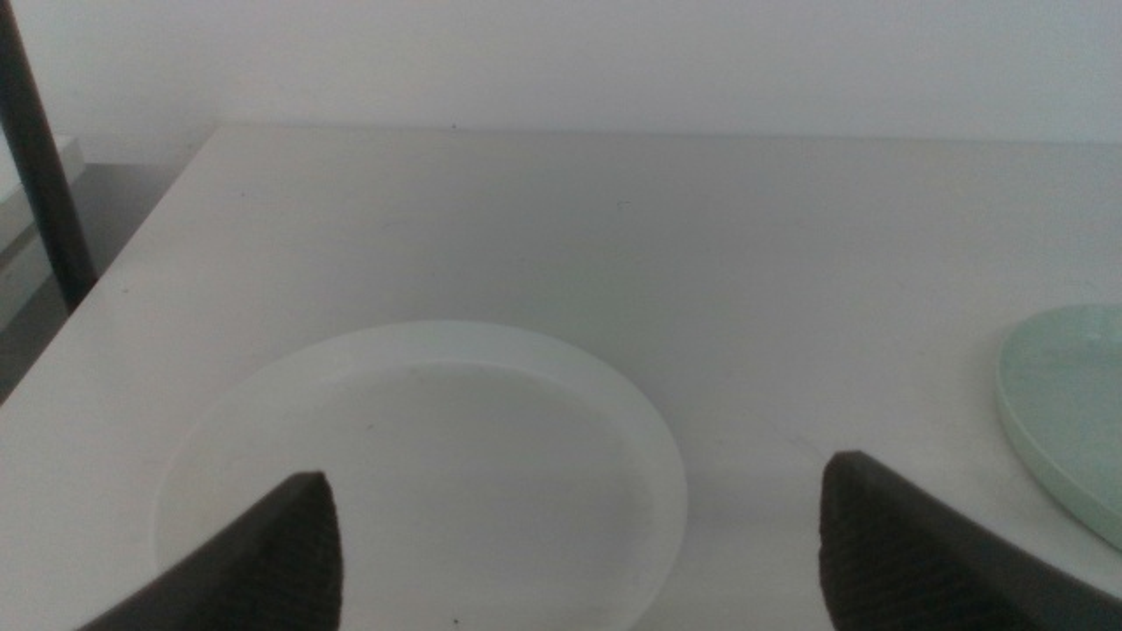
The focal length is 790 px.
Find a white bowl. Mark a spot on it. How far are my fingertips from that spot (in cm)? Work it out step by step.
Where the fingertips would meet: at (586, 522), depth ≈ 11.9 cm
White bowl: at (421, 458), depth ≈ 33.1 cm
Forward = object depth - fingertip depth = 33.1 - 11.9 = 21.2 cm
Right of the fingertips ≈ -6.2 cm
Down from the fingertips ≈ 2.8 cm
Total distance = √(forward² + right² + down²) = √(21.2² + (-6.2)² + 2.8²) = 22.3 cm
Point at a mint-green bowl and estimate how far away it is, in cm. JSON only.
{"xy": [1070, 421], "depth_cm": 37.0}
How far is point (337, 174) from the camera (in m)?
0.563
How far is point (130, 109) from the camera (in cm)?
61.2
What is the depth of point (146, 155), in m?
0.633
